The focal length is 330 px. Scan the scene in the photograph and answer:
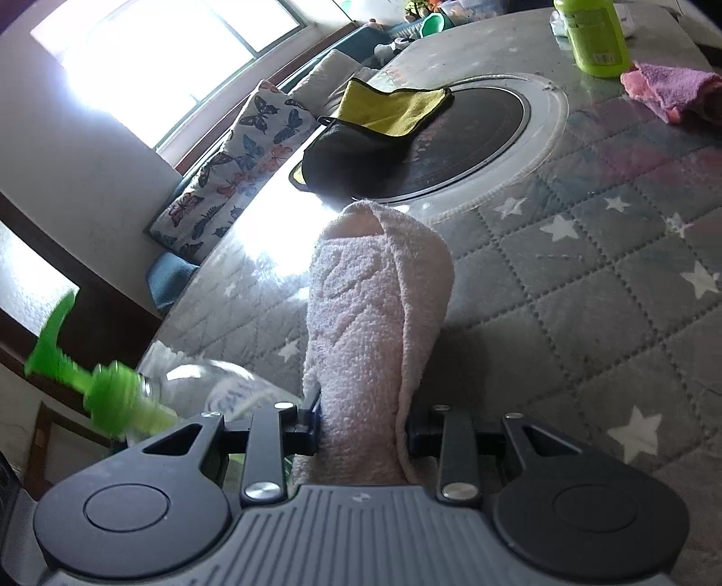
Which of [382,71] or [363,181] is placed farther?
[382,71]

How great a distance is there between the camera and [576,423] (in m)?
0.120

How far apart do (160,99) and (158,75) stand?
23.9cm

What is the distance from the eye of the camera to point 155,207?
1.590m

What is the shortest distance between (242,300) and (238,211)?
136.1 cm

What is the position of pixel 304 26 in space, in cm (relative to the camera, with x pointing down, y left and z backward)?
(-276.7, 53.5, -234.7)

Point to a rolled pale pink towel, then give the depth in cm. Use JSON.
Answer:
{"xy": [377, 315], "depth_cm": 12.0}

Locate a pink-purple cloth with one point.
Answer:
(672, 90)

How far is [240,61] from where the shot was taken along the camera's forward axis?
7.182ft

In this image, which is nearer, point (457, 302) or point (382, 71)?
point (457, 302)

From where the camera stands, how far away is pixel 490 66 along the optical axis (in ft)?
1.188

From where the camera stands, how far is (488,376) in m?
0.159

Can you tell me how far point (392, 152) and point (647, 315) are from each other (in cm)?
32.2

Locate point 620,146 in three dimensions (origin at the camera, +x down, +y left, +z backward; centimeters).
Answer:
(-12.5, -19.8, -17.3)

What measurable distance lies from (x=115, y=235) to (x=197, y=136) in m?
1.105

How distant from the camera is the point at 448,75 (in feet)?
1.370

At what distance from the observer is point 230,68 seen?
2.166 meters

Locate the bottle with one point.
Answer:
[203,392]

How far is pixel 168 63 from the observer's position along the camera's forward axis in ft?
5.996

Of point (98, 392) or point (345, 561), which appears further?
point (98, 392)

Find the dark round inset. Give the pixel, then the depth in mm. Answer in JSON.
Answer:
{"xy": [474, 135], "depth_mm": 292}
